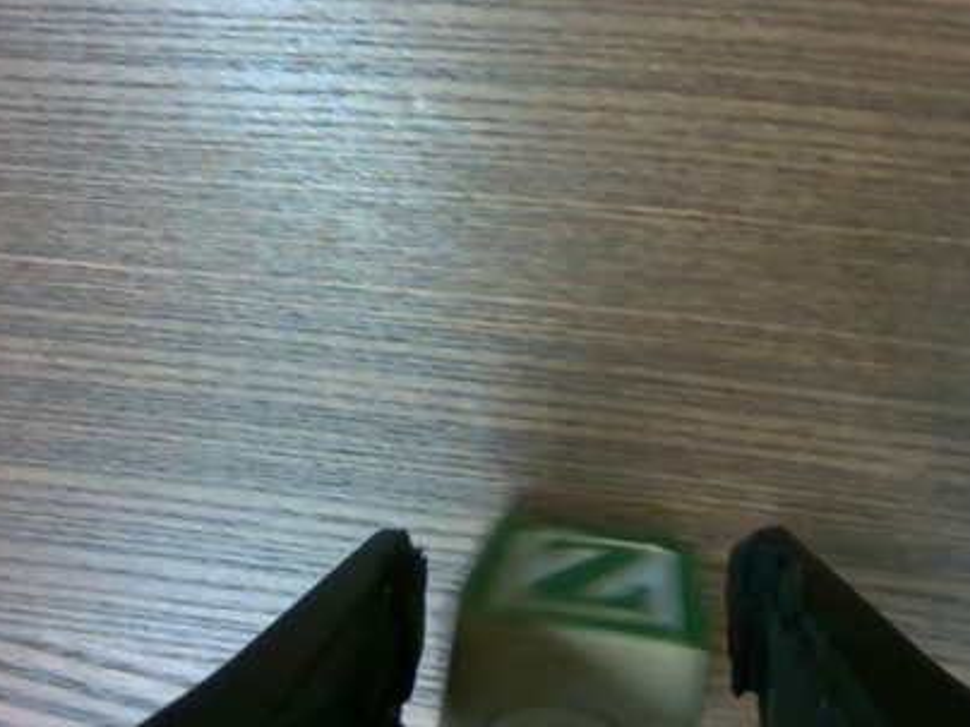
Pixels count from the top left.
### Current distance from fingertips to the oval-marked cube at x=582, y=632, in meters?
about 0.008 m

